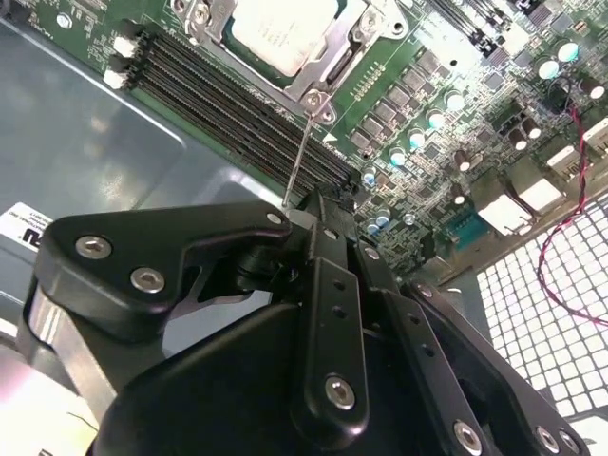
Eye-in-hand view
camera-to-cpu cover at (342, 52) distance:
18.4 cm
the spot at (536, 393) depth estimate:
9.0 cm
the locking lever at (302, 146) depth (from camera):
22.2 cm
